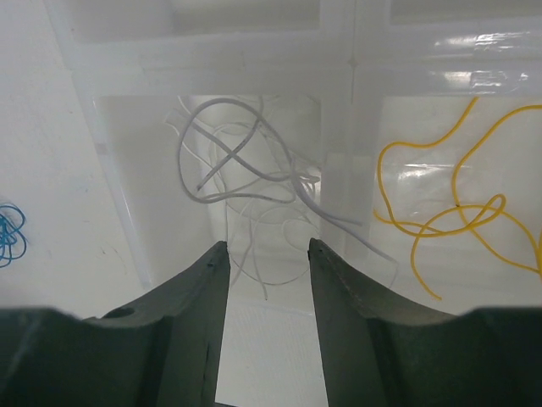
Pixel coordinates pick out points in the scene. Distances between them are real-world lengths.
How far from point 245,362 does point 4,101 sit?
1.058 feet

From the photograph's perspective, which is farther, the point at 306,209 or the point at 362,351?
the point at 306,209

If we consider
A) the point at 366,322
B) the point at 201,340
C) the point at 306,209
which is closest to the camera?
the point at 366,322

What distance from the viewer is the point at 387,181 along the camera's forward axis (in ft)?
0.67

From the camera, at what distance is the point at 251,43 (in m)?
0.12

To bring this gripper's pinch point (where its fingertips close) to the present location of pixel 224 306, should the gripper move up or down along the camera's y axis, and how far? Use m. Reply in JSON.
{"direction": "down", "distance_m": 0.022}

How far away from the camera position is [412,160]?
0.632 feet

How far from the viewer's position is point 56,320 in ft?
0.12

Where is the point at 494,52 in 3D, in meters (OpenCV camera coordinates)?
(0.068, -0.047, 0.100)

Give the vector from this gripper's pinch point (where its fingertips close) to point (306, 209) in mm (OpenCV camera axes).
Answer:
(25, -16, 81)

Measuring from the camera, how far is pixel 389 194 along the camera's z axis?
207mm

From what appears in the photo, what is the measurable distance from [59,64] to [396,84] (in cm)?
23.4

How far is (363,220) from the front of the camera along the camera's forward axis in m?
0.14

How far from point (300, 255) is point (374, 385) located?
0.19 m

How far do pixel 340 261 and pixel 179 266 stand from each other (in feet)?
0.46

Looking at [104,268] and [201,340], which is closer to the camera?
[201,340]

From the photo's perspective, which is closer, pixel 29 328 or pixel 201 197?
pixel 29 328

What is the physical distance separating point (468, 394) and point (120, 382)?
0.05m

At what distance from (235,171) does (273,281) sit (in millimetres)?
102

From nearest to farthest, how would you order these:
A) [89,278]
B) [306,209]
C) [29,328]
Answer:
[29,328], [306,209], [89,278]

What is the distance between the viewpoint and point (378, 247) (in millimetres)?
227

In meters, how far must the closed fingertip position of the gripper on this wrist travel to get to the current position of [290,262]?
0.11

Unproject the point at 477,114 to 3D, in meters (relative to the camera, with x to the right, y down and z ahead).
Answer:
(0.108, -0.049, 0.172)

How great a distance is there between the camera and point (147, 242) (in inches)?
7.39

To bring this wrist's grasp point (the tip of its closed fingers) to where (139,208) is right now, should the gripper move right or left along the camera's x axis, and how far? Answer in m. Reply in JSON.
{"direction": "left", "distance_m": 0.070}

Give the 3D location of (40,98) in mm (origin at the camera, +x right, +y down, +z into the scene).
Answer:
(-178, -84, 250)

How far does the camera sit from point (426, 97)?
0.17 meters
